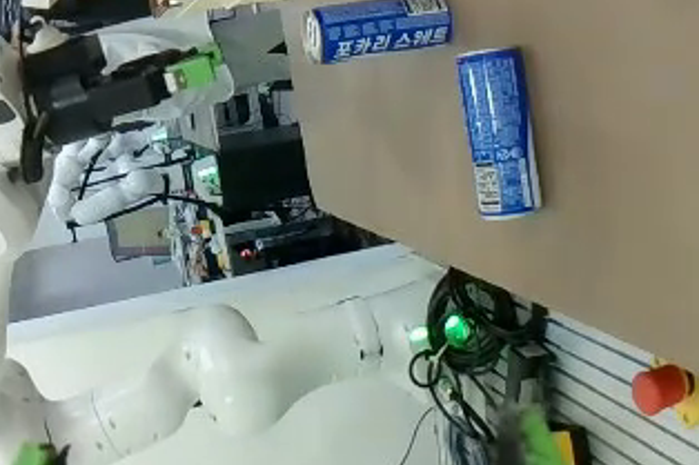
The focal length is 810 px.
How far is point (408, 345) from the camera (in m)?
1.103
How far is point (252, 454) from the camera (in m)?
1.824
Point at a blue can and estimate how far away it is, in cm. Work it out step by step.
Position in the image: (488, 74)
Opposite edges: (488, 49), (512, 217)
Size in the image = √((512 − 488)² + (217 − 49)²) = 170 px
Actual size ≈ 13.3 cm
Depth = focal length × actual size ÷ size in the image = 810 × 13.3 ÷ 170 = 63.4 cm
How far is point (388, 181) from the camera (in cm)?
97.1
